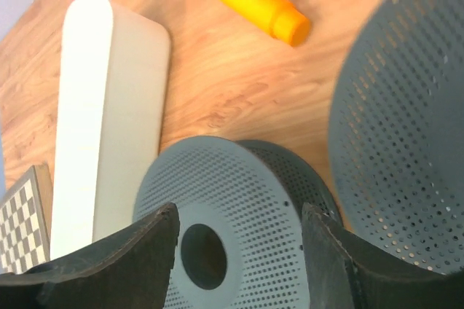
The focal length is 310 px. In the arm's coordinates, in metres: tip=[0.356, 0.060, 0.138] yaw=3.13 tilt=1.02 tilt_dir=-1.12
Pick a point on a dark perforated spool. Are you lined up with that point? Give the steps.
Dark perforated spool: at (240, 185)
Going straight down, the gripper lands at: (339, 192)
Gap right in the picture ≈ -0.048 m
Gap up in the picture ≈ 0.007 m
Picture right, in the arm's axes = (cos(yaw), sin(yaw)) = (cos(3.13), sin(3.13)) = (-1.000, 0.012)
Picture up, in the arm's axes = (-sin(yaw), cos(yaw)) = (-0.012, -1.000)
Move = gap right × picture right + gap up × picture up = -0.048 × (-1.000, 0.012) + 0.007 × (-0.012, -1.000) = (0.048, -0.008) m
Goal = tip + move = (0.356, 0.060) + (0.048, -0.008) = (0.404, 0.052) m
Distance to move = √(0.048² + (-0.008)²) = 0.049 m
Lined up (within 0.02 m)? 0.049 ≥ 0.02, so no
